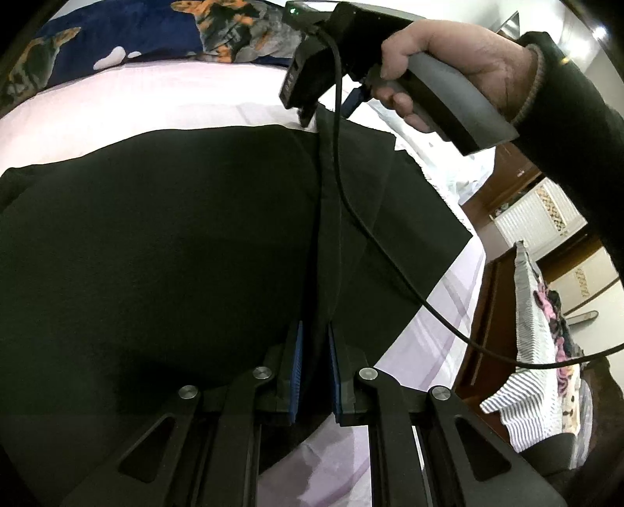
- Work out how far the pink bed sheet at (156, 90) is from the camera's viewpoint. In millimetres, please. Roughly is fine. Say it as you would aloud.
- one hundred seventy-six millimetres
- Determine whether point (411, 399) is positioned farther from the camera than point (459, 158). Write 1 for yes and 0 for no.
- 0
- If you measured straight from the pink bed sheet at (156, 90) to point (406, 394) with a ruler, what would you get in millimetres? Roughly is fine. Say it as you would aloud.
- three hundred thirty-eight millimetres
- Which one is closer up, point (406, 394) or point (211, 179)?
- point (406, 394)
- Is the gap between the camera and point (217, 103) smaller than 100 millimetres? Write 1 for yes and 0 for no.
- 0
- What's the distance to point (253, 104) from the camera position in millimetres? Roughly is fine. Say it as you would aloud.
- two hundred forty-four millimetres
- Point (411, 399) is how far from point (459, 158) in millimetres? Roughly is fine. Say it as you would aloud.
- nine hundred twenty-six millimetres
